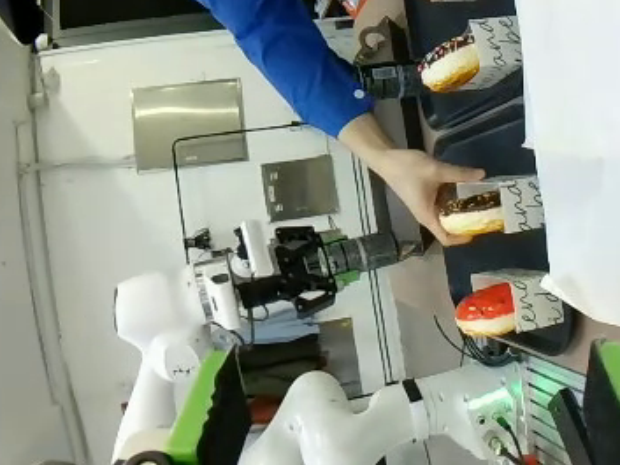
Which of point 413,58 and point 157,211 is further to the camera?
point 157,211

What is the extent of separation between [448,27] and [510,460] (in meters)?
0.749

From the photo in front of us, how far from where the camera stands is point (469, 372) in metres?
1.136

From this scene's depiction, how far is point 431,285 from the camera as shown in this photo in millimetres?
1044

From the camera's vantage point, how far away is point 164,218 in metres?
3.396

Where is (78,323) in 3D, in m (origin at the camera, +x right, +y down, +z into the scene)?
(-1.304, 0.522, 3.396)

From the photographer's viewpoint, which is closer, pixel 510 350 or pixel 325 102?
pixel 325 102

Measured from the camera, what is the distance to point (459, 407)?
42.92 inches

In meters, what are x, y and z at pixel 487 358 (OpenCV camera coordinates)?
(0.316, 0.234, 1.109)

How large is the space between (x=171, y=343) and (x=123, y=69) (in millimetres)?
2719

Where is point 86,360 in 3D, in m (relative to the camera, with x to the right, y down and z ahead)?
(-1.271, 0.733, 3.425)

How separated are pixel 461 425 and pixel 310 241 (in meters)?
0.459

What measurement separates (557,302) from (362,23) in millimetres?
824

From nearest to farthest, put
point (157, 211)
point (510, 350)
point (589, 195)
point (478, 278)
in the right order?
point (589, 195), point (478, 278), point (510, 350), point (157, 211)

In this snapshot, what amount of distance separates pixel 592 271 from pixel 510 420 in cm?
68.3

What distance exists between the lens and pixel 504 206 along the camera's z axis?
1.939 ft

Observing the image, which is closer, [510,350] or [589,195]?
[589,195]

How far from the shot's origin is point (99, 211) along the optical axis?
3.338m

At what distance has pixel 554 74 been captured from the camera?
1.570ft

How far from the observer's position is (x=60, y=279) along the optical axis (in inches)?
131.94

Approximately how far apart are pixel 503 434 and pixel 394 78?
0.652 m

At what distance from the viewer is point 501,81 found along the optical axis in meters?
0.663

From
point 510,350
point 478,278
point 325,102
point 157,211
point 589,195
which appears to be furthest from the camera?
point 157,211
